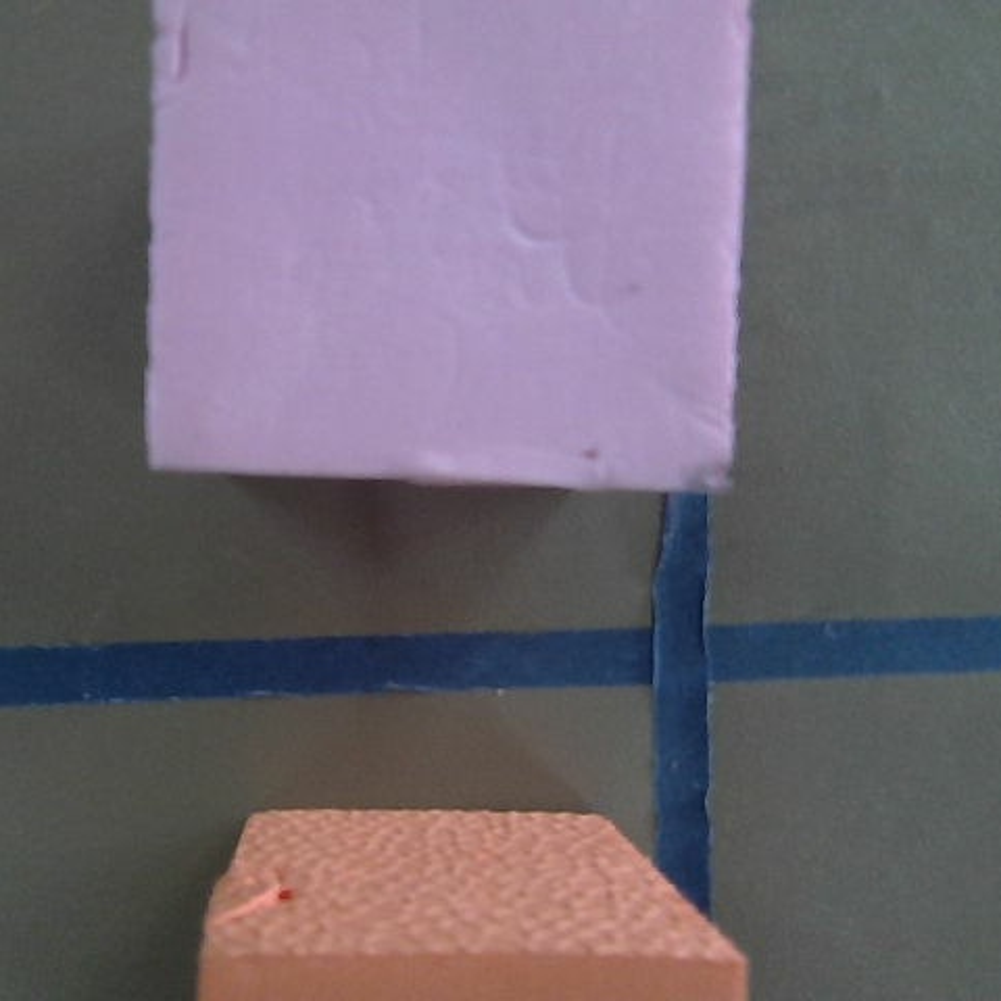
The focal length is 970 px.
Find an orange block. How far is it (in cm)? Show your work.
Location: (470, 918)
Edge pixels: (209, 905), (693, 905)
Size in the image = 693 - 209 = 484 px
Actual size ≈ 6.0 cm
Depth = focal length * actual size / size in the image = 970 * 6.0 / 484 = 12.0 cm
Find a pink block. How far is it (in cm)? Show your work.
Location: (447, 232)
Edge pixels: (150, 234), (740, 246)
Size in the image = sqrt((740 - 150)^2 + (246 - 234)^2) = 590 px
Actual size ≈ 6.2 cm
Depth = focal length * actual size / size in the image = 970 * 6.2 / 590 = 10.2 cm
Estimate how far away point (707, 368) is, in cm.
10.3
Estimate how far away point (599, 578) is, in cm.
16.5
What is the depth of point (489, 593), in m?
0.164
